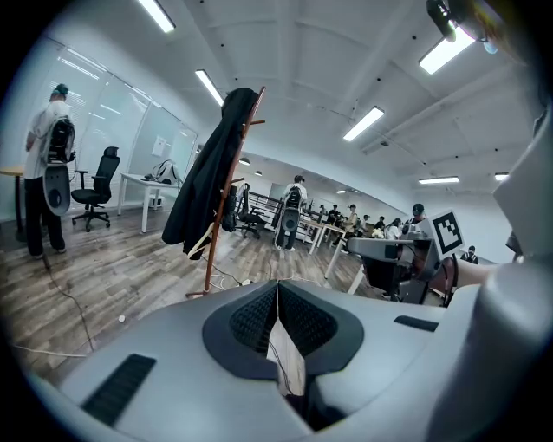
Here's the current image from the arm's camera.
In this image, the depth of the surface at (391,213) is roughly 13.8 ft.
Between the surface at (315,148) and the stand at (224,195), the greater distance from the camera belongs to the surface at (315,148).
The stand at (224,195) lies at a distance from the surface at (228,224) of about 0.6 ft.
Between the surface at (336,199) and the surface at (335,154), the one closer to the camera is the surface at (335,154).
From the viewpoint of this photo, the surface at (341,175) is 12.4 ft away.
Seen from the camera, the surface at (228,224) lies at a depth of 2.5 ft.
